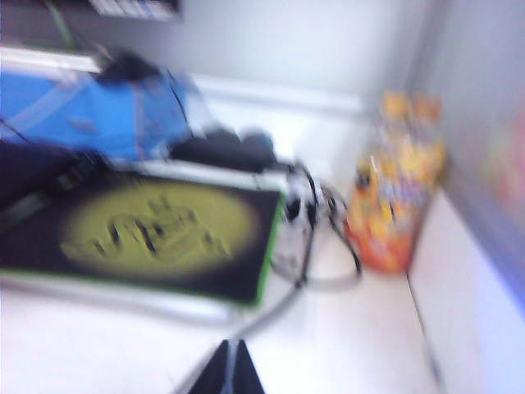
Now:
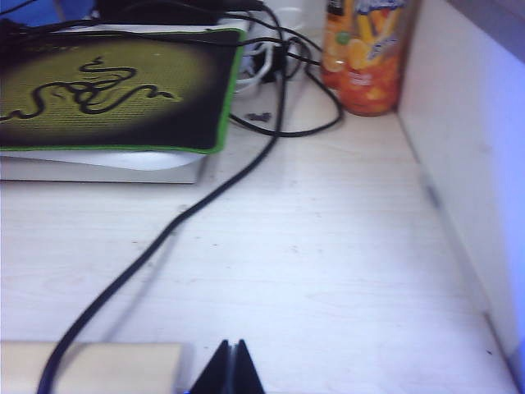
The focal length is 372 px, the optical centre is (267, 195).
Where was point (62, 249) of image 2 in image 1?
[109, 372]
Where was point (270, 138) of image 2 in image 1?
[295, 286]
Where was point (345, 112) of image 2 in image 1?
[363, 267]
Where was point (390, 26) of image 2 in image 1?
[405, 211]
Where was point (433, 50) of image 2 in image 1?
[441, 240]
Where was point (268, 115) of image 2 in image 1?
[295, 260]
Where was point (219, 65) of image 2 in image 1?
[262, 219]
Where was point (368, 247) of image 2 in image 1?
out of view
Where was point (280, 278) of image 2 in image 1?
out of view
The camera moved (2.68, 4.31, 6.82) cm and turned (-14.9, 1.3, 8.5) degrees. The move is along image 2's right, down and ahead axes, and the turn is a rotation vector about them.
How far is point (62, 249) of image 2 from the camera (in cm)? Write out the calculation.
Same point in image 1: (109, 372)
Lens distortion: small
With the camera's turn undone = (109, 372) rotated by (14.9, -1.3, -8.5) degrees = (132, 285)
Parallax in x = 132 − 62 = 70 px
Pixels from centre = 132 − 267 = -135 px
Depth = (focal length × move right − pixels from centre × move ahead) / parallax = (372 × 2.68 − (-135) × 6.82) / 70 = (996.96 − (-920.7)) / 70 = 1917.66 / 70 = 27.4 cm
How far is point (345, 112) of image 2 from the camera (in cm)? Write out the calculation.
Same point in image 1: (363, 267)
Lens distortion: small
With the camera's turn undone = (363, 267) rotated by (14.9, -1.3, -8.5) degrees = (355, 155)
Parallax in y = 155 − 112 = 43 px
Pixels from centre = 155 − 195 = -40 px
Depth = (focal length × move down − pixels from centre × move ahead) / parallax = (372 × 4.31 − (-40) × 6.82) / 43 = (1603.32 − (-272.8)) / 43 = 1876.12 / 43 = 43.6 cm
